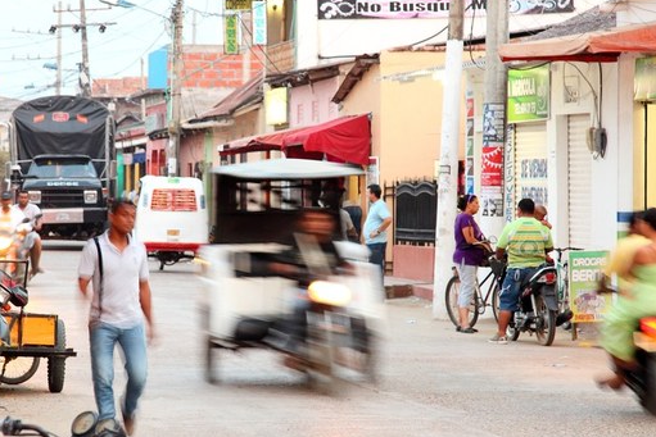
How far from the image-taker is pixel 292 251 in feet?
52.1

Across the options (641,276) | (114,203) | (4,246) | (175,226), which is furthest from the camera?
(175,226)

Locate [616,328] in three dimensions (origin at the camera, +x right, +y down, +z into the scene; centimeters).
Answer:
(232, 89, 1381)

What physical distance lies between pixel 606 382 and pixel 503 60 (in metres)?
11.1

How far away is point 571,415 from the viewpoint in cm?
1374

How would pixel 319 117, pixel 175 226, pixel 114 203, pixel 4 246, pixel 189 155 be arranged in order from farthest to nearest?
pixel 189 155, pixel 319 117, pixel 175 226, pixel 4 246, pixel 114 203

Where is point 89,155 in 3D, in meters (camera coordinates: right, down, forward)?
(-7.02, -1.85, 49.61)

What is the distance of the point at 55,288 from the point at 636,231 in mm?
17578

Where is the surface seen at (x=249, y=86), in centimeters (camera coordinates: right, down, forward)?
(-282, -477, 6106)

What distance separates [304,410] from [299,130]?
27.4 metres

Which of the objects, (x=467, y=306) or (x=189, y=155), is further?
(x=189, y=155)

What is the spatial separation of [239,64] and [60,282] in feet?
148

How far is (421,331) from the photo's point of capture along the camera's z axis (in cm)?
2322

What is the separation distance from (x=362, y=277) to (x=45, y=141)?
34823 mm

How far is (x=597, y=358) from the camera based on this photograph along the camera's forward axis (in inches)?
754

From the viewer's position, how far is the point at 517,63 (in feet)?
97.5

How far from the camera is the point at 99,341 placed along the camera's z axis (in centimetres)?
1135

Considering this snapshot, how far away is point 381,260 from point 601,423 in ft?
49.4

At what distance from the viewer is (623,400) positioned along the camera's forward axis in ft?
48.5

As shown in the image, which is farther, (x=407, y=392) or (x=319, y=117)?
(x=319, y=117)

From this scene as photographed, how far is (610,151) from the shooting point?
26212 millimetres

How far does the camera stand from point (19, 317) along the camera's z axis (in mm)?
14091
